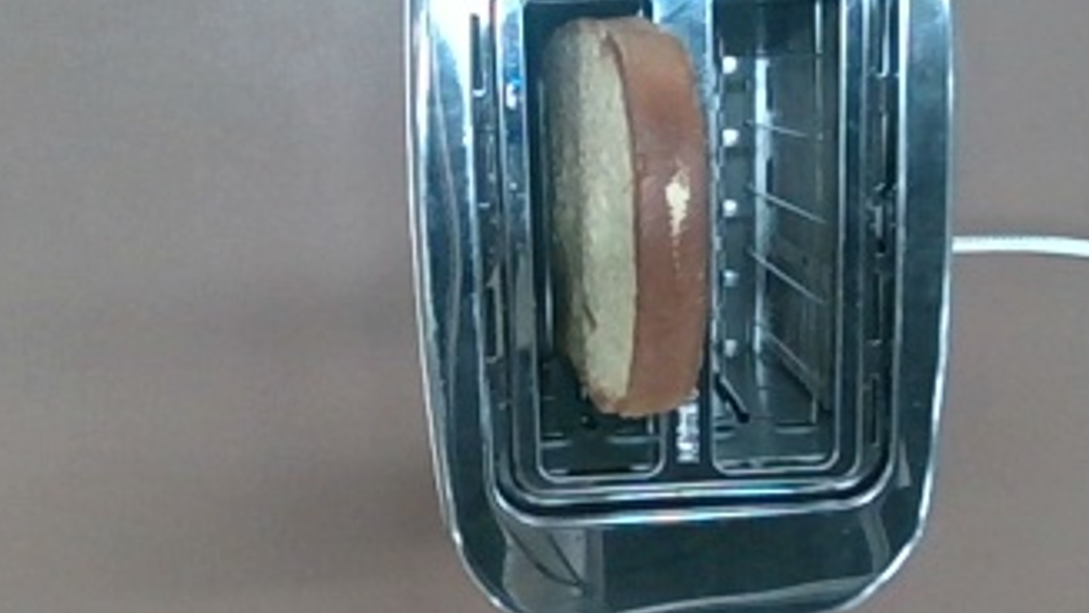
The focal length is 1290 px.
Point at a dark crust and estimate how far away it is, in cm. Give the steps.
Position in the image: (667, 121)
Edges: (649, 415), (660, 29)
Span in the image = sqrt((660 - 649)^2 + (415 - 29)^2) = 386 px
Physical span ≈ 9.9 cm
Depth = focal length * physical span / span in the image = 1290 * 9.9 / 386 = 33.1 cm
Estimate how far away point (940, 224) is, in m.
0.37
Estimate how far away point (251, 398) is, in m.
0.57
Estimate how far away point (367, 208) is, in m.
0.55
